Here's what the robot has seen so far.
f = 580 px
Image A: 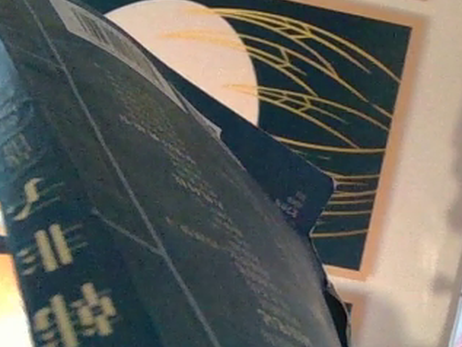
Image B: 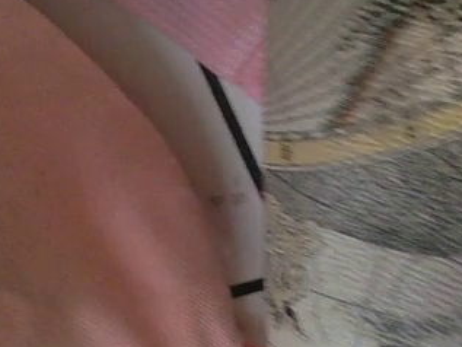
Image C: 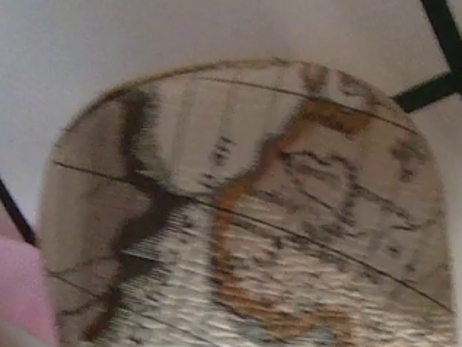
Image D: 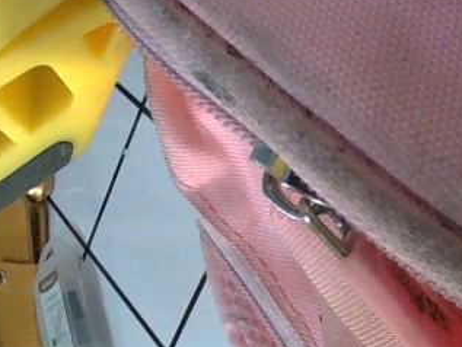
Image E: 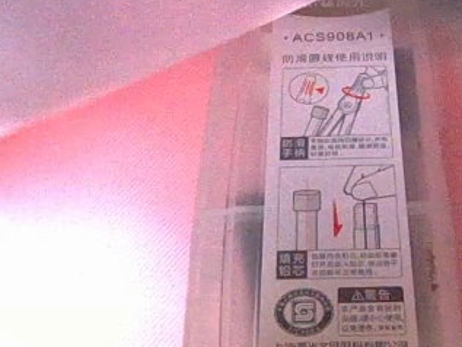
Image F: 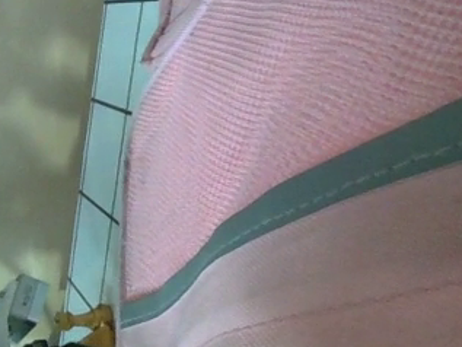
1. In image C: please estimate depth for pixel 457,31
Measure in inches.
About 3.6 in from the camera.
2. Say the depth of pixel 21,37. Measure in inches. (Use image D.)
Somewhere near 3.5 in.
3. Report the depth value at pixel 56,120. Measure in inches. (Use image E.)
Depth: 5.3 in.
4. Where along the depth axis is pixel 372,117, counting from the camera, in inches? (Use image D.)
It's 2.7 in away.
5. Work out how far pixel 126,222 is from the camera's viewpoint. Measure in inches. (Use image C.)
Looks like 3.1 in.
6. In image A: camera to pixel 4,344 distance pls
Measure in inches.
Somewhere near 28.9 in.
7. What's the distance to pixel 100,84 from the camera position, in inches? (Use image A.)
Estimated at 3.6 in.
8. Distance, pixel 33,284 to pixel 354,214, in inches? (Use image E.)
They're about 2.8 in apart.
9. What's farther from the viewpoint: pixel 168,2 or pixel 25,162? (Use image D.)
Looks like pixel 25,162.
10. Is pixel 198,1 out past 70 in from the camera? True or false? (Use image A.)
False
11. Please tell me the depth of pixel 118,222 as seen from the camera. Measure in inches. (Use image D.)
Roughly 14.0 in.
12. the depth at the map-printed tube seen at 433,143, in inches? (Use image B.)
Looks like 3.7 in.
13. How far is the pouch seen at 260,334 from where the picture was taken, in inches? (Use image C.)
Depth: 3.0 in.
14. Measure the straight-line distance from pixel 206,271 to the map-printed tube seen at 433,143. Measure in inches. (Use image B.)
Looks like 3.0 in.
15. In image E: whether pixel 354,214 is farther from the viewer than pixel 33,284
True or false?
False
